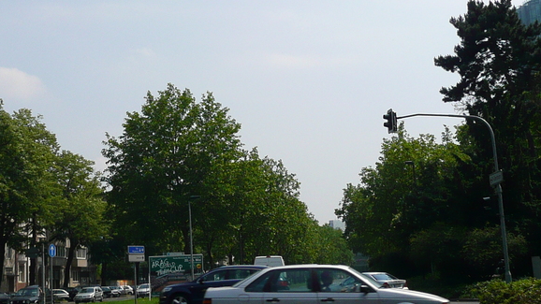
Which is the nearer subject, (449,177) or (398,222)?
(449,177)

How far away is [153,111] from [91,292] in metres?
18.1

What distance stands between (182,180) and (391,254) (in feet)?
67.9

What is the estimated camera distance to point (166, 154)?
207 feet

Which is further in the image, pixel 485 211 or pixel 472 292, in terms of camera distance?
pixel 485 211

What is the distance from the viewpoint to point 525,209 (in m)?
46.6

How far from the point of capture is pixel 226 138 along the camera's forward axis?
65400 mm

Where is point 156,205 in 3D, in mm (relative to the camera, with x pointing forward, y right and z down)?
(61773, -8311, 3881)

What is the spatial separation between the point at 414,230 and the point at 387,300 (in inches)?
1597

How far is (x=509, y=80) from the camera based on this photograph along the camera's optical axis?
50128 millimetres

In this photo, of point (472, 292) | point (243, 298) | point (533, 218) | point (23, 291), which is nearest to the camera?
point (243, 298)

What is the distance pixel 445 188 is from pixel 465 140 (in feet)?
74.7

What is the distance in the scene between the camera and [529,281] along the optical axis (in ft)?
75.3

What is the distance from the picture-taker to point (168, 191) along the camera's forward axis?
204ft

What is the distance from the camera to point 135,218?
6187cm

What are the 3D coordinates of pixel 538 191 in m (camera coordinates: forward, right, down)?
(47.43, 14.63, 2.11)

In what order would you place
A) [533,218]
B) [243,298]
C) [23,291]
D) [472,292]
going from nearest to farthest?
[243,298], [472,292], [533,218], [23,291]

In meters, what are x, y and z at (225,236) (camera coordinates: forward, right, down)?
(67.84, -3.64, 6.68)

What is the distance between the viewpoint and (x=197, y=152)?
208ft

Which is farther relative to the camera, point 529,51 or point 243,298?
point 529,51

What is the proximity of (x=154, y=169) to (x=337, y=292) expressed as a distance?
47.5 metres

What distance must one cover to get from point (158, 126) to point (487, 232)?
2800 centimetres

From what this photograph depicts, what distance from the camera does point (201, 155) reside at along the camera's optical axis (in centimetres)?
6337
